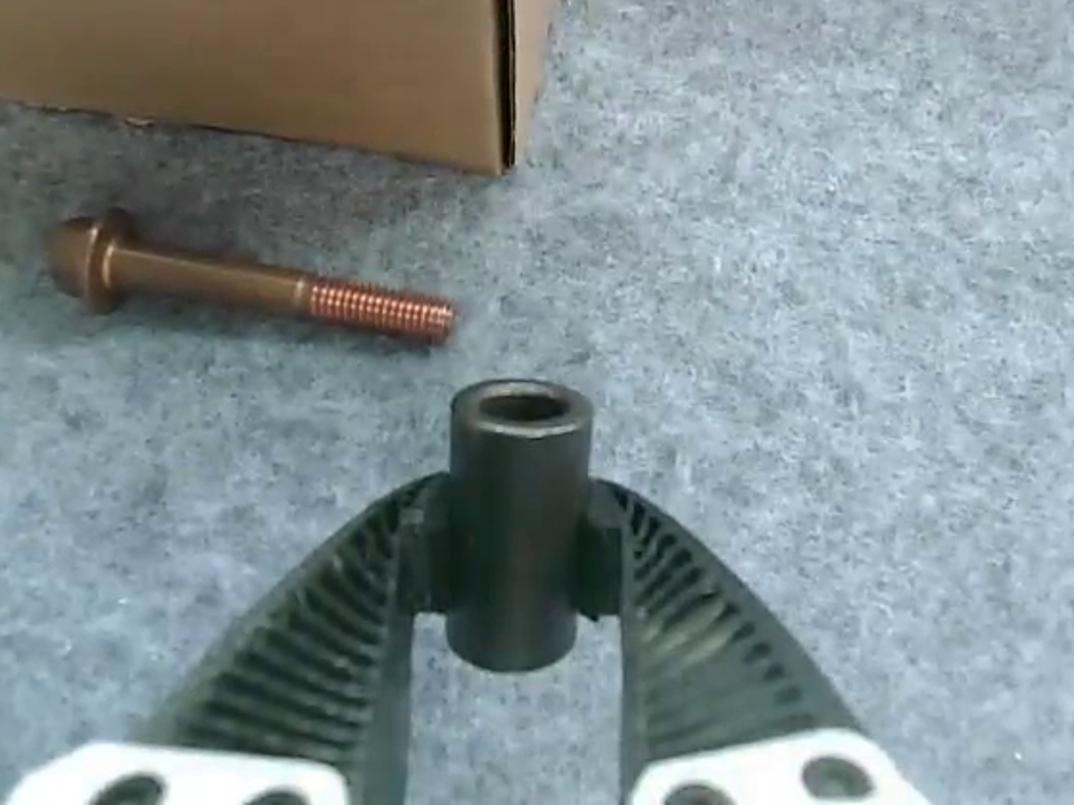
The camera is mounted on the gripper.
At full length, the black sleeve measures close to 4 cm.
The black sleeve lies at roughly 11 cm from the camera.
From where the picture was taken, the bolt is about 16 cm away.
